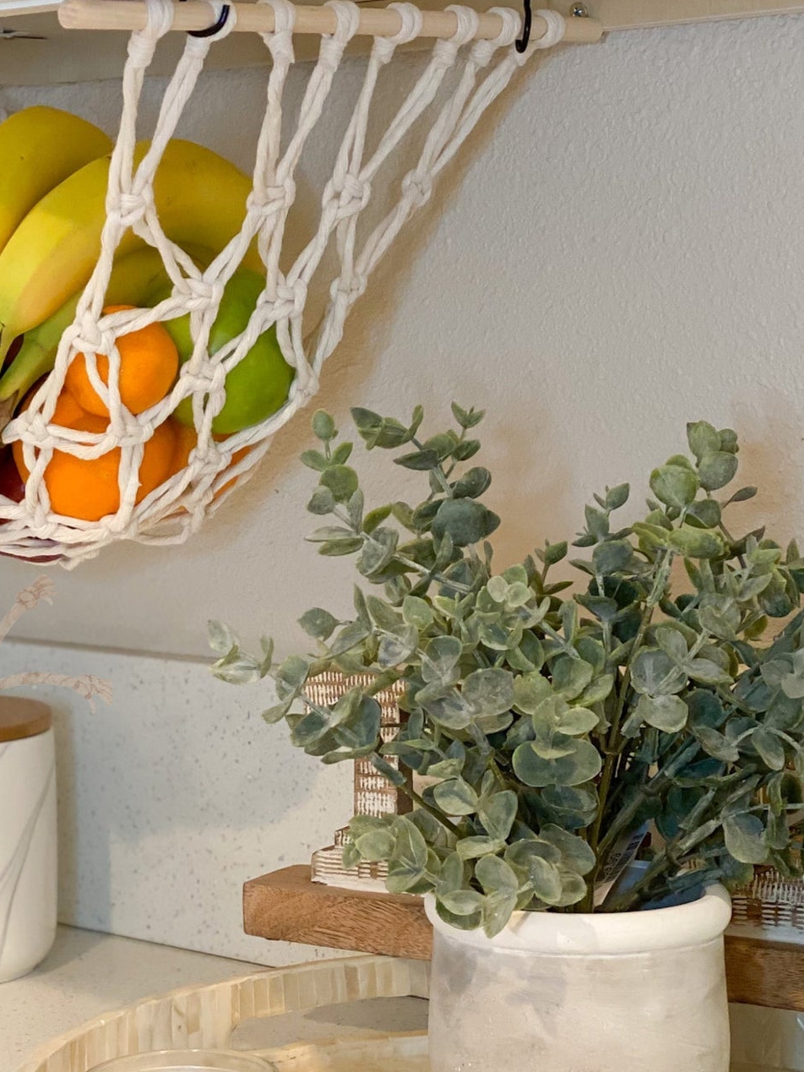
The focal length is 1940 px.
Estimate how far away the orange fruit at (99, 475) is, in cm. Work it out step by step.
Edges: (12, 451), (177, 451)
Real size ≈ 7.6 cm
Size in the image = 177 - 12 = 165 px
Depth = focal length * real size / size in the image = 1940 * 7.6 / 165 = 89.4 cm
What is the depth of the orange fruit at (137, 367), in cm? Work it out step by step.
Edges: (65, 391), (176, 345)
Real size ≈ 5.3 cm
Size in the image = sqrt((176 - 65)^2 + (391 - 345)^2) = 120 px
Depth = focal length * real size / size in the image = 1940 * 5.3 / 120 = 85.7 cm
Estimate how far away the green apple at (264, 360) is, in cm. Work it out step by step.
Edges: (241, 265), (241, 430)
Real size ≈ 7.7 cm
Size in the image = 430 - 265 = 165 px
Depth = focal length * real size / size in the image = 1940 * 7.7 / 165 = 90.5 cm
